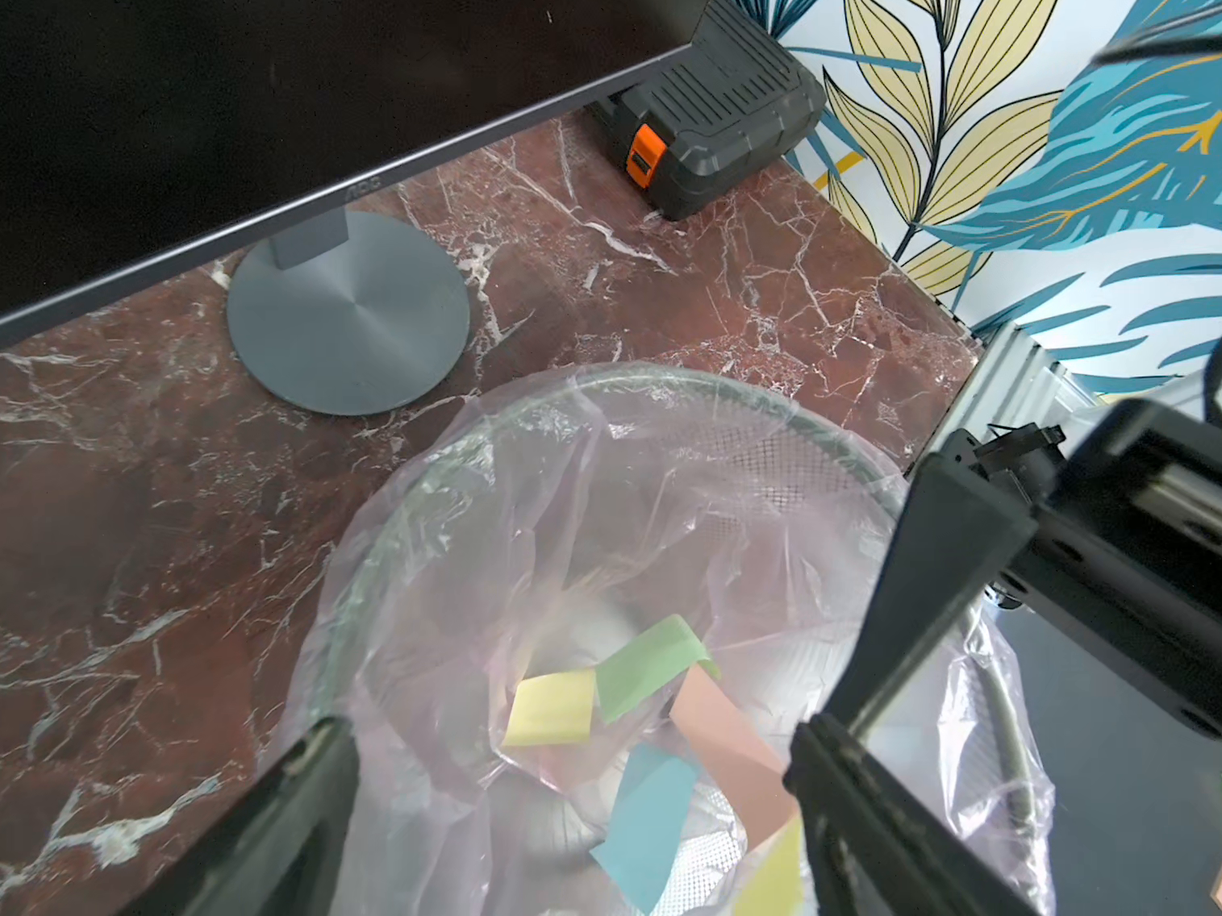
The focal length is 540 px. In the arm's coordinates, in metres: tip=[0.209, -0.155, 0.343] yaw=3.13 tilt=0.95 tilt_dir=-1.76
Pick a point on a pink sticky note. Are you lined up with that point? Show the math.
Pink sticky note: pixel (744, 766)
Going straight down, the gripper lands at: (455, 722)
Offset right in the picture ≈ 0.124 m
Offset up in the picture ≈ -0.016 m
Picture right, in the arm's axes = (cos(yaw), sin(yaw)) = (cos(3.13), sin(3.13)) = (-1.000, 0.012)
Picture up, in the arm's axes = (-sin(yaw), cos(yaw)) = (-0.012, -1.000)
Move = offset right × picture right + offset up × picture up = 0.124 × (-1.000, 0.012) + (-0.016) × (-0.012, -1.000) = (-0.124, 0.017) m
New position = tip + move = (0.209, -0.155) + (-0.124, 0.017) = (0.085, -0.138) m
Distance to move = √((-0.124)² + 0.017²) = 0.125 m
Lined up (within 0.02 m)? 0.125 ≥ 0.02, so no
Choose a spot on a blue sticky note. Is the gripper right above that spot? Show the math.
Blue sticky note: pixel (636, 853)
Going straight down, the gripper lands at: (455, 722)
Offset right in the picture ≈ 0.098 m
Offset up in the picture ≈ -0.060 m
Picture right, in the arm's axes = (cos(yaw), sin(yaw)) = (cos(3.13), sin(3.13)) = (-1.000, 0.012)
Picture up, in the arm's axes = (-sin(yaw), cos(yaw)) = (-0.012, -1.000)
Move = offset right × picture right + offset up × picture up = 0.098 × (-1.000, 0.012) + (-0.060) × (-0.012, -1.000) = (-0.097, 0.061) m
New position = tip + move = (0.209, -0.155) + (-0.097, 0.061) = (0.112, -0.094) m
Distance to move = √((-0.097)² + 0.061²) = 0.115 m
Lined up (within 0.02 m)? 0.115 ≥ 0.02, so no
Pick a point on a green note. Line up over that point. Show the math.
Green note: pixel (668, 648)
Going straight down, the gripper lands at: (455, 722)
Offset right in the picture ≈ 0.100 m
Offset up in the picture ≈ 0.034 m
Picture right, in the arm's axes = (cos(yaw), sin(yaw)) = (cos(3.13), sin(3.13)) = (-1.000, 0.012)
Picture up, in the arm's axes = (-sin(yaw), cos(yaw)) = (-0.012, -1.000)
Move = offset right × picture right + offset up × picture up = 0.100 × (-1.000, 0.012) + 0.034 × (-0.012, -1.000) = (-0.100, -0.033) m
New position = tip + move = (0.209, -0.155) + (-0.100, -0.033) = (0.109, -0.188) m
Distance to move = √((-0.100)² + (-0.033)²) = 0.105 m
Already lined up (within 0.02 m)? 0.105 ≥ 0.02, so no
